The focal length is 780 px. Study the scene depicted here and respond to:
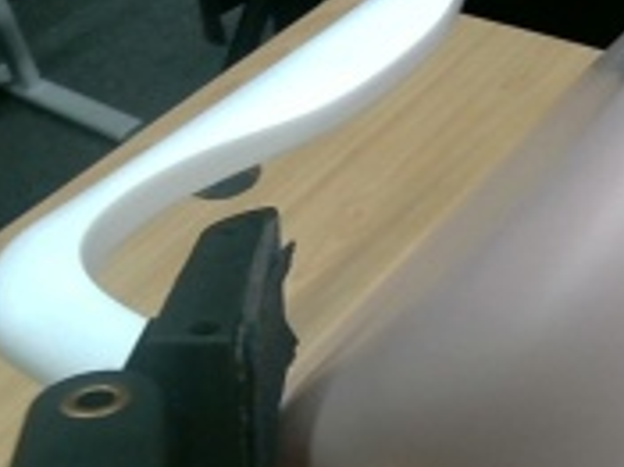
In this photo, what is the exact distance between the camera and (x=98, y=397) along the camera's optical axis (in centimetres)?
7.7

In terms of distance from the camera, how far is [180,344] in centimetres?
8.1

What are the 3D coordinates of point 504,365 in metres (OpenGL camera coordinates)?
(0.015, -0.010, -0.060)

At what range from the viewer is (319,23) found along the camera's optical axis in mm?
636

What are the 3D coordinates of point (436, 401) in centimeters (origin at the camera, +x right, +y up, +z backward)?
(1.1, -1.4, -6.4)

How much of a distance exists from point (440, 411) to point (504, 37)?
0.564 meters

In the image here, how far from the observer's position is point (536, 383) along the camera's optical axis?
0.059 metres

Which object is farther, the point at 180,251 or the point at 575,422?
the point at 180,251

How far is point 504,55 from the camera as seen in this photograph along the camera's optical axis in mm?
569

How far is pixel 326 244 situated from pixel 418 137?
4.46 inches

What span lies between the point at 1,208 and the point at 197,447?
1664 mm

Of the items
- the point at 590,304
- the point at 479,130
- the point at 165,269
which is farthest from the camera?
the point at 479,130

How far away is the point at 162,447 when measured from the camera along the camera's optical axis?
6.8cm

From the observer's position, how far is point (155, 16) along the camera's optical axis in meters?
2.174

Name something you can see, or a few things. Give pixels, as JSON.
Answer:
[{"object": "handle", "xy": [290, 94]}]

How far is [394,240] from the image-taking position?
445 mm

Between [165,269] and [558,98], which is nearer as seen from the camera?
[165,269]

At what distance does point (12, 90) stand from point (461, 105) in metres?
1.599
